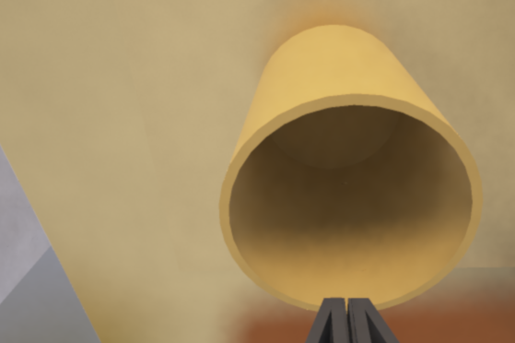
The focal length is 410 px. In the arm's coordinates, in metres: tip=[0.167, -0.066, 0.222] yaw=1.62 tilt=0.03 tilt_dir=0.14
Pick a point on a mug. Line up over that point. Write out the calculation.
Mug: pixel (346, 177)
Where the gripper would land: (326, 130)
Error right in the picture ≈ 0.012 m
Error up in the picture ≈ -0.023 m
Picture right, in the arm's axes = (cos(yaw), sin(yaw)) = (cos(1.62), sin(1.62)) = (-0.049, 0.999)
Picture up, in the arm's axes = (-sin(yaw), cos(yaw)) = (-0.999, -0.049)
Move = error right × picture right + error up × picture up = 0.012 × (-0.049, 0.999) + (-0.023) × (-0.999, -0.049) = (0.022, 0.013) m
New position = tip + move = (0.167, -0.066) + (0.022, 0.013) = (0.189, -0.053) m
Length of the move = √(0.022² + 0.013²) = 0.026 m
Lined up before moving (within 0.02 m)? 0.026 ≥ 0.02, so no
